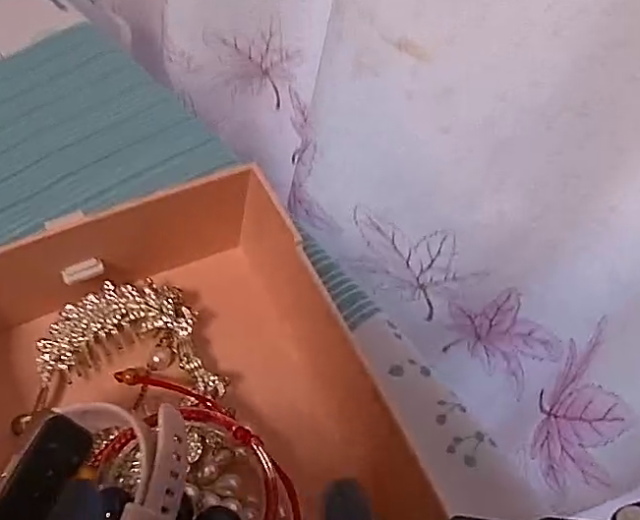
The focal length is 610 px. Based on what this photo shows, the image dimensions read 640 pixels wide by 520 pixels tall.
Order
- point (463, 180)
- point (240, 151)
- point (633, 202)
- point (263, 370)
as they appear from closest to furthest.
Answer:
point (263, 370) < point (633, 202) < point (463, 180) < point (240, 151)

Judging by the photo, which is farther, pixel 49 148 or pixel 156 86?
pixel 156 86

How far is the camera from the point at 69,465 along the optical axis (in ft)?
0.531

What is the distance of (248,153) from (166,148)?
31.3 cm

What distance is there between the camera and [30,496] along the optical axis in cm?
15.1

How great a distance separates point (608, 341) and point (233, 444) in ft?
0.827

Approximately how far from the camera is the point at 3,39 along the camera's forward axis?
0.972 feet

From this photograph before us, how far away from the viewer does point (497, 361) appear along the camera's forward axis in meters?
0.452

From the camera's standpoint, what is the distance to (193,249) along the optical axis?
226 mm

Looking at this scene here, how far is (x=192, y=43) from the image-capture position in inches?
18.54

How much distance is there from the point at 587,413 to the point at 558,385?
0.162ft

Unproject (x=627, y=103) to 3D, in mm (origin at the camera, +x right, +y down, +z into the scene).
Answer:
(147, -76, 253)

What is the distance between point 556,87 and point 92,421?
0.246m

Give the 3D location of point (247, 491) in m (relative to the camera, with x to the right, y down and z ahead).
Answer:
(-0.022, 0.073, 0.180)

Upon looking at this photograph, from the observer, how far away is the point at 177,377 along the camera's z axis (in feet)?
0.668

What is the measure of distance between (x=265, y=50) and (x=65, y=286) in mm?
351

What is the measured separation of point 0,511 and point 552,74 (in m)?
0.283

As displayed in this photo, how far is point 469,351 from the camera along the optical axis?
45.9 cm

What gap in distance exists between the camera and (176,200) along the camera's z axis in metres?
0.199

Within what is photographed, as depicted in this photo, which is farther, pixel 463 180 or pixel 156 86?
pixel 463 180

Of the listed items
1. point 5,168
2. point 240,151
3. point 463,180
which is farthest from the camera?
point 240,151

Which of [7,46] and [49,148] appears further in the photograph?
[7,46]

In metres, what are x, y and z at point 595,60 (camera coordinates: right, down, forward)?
(0.128, -0.092, 0.246)
